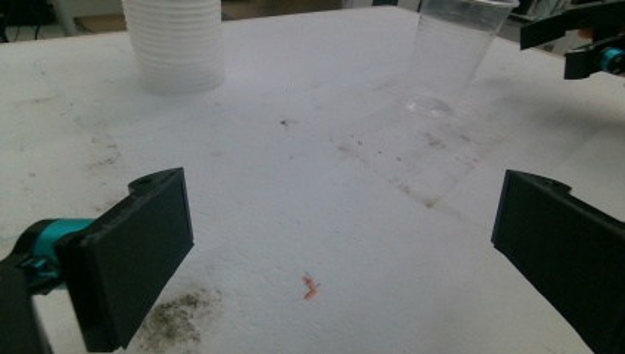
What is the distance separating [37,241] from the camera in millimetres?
69

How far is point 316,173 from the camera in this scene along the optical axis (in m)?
0.20

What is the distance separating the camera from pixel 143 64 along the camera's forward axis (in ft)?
0.81

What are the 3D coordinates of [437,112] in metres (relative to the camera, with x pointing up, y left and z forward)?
(0.059, -0.114, 0.292)

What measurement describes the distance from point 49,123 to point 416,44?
10.99 inches

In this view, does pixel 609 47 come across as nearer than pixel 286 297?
No

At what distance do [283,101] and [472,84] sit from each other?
0.23m

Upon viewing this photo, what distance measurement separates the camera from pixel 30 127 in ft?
0.67

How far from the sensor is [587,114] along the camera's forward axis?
0.34m

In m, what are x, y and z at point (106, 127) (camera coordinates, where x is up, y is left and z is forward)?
(0.033, 0.138, 0.213)

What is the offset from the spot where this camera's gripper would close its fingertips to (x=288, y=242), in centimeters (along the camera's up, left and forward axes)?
(-2.5, 2.2, 4.4)

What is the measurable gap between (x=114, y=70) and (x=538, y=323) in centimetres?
34.8

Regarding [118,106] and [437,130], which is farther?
[437,130]

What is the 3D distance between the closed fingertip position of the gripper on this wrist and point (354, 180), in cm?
9.0

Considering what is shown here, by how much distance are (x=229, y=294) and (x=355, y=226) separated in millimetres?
73

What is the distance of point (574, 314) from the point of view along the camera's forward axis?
0.230ft

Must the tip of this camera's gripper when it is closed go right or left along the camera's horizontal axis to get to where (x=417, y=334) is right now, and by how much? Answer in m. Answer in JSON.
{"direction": "right", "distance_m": 0.033}

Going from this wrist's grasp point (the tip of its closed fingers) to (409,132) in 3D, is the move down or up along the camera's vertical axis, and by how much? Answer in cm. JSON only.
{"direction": "up", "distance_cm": 4.4}

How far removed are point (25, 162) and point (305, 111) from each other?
0.602 feet

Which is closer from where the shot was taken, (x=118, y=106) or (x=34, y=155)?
(x=34, y=155)

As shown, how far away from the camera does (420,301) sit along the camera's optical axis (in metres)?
0.14

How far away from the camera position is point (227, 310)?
0.420 ft

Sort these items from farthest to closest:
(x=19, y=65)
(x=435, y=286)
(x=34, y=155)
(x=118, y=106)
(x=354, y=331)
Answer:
1. (x=19, y=65)
2. (x=118, y=106)
3. (x=34, y=155)
4. (x=435, y=286)
5. (x=354, y=331)

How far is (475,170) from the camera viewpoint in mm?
227

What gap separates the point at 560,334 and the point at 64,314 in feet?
0.63

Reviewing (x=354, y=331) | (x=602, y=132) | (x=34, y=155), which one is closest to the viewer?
(x=354, y=331)

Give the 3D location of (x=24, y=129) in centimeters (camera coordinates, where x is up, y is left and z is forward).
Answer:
(3.0, 18.3, 20.2)
